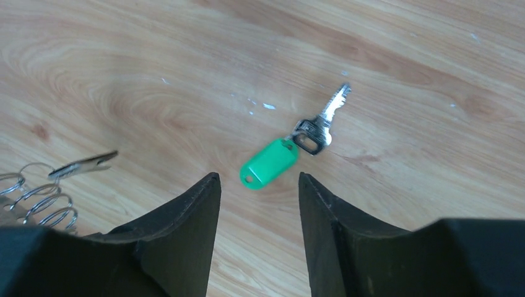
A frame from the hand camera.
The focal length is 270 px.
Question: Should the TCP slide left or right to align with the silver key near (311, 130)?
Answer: right

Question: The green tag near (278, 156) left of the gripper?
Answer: no

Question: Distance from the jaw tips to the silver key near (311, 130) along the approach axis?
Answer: about 4.3 centimetres

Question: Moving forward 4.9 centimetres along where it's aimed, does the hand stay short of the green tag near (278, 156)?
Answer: no

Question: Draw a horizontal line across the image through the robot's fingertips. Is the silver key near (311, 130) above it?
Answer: yes

